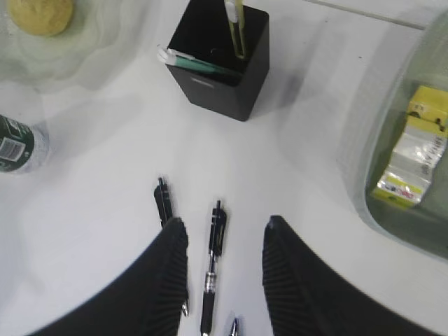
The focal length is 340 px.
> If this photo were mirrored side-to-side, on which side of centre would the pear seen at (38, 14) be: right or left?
right
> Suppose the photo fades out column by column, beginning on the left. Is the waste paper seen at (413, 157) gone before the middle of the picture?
no
